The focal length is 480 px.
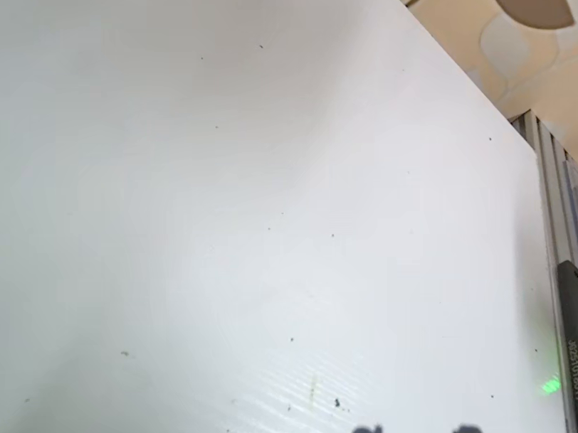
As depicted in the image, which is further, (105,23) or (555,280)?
(555,280)

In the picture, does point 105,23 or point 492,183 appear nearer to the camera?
point 105,23

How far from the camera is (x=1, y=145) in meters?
0.174

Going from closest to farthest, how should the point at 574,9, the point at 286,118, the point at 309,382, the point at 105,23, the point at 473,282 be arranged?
the point at 309,382 → the point at 105,23 → the point at 286,118 → the point at 473,282 → the point at 574,9

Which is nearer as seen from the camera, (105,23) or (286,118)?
(105,23)

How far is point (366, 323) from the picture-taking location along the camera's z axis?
0.223 metres

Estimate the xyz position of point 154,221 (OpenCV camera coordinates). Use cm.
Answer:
(-4.4, 0.1, 18.9)

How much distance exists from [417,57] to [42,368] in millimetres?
323

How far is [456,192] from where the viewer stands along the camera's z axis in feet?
1.057

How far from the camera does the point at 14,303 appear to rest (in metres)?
0.157

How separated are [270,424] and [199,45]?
16.0 centimetres

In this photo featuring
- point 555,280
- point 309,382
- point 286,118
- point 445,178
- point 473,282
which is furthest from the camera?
point 555,280

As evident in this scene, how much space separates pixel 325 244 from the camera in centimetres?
23.1

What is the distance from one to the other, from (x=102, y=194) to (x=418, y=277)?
0.158 m

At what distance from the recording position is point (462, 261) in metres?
0.290

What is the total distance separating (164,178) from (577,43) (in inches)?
18.39

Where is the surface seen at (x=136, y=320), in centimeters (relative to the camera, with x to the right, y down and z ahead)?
(-4.5, 3.0, 17.2)

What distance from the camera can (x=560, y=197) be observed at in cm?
44.4

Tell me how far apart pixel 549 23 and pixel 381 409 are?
0.436 m

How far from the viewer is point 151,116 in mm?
208

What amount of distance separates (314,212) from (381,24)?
197 millimetres

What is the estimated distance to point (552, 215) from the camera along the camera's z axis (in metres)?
0.409

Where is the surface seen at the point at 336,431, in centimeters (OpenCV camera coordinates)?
(2.0, 7.8, 19.2)
